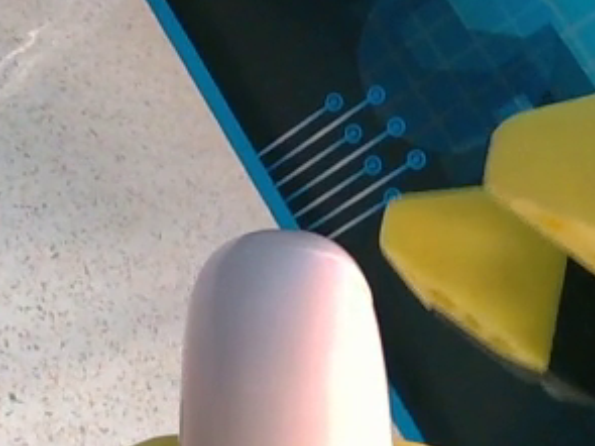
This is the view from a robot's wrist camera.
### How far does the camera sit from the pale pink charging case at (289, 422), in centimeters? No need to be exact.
7

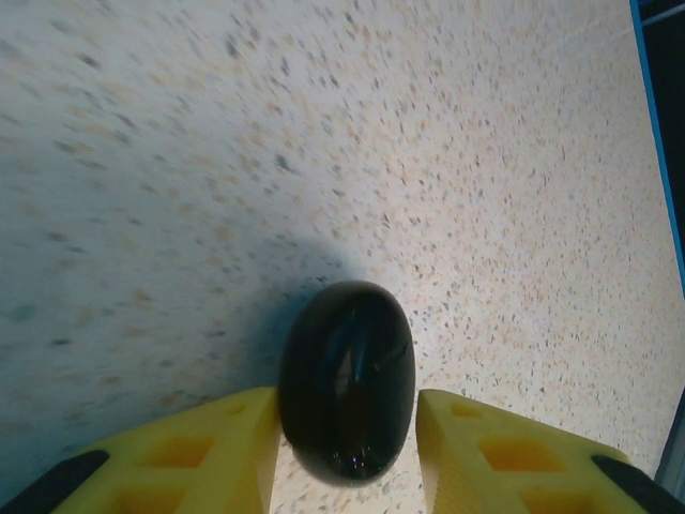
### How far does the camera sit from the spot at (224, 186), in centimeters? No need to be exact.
10

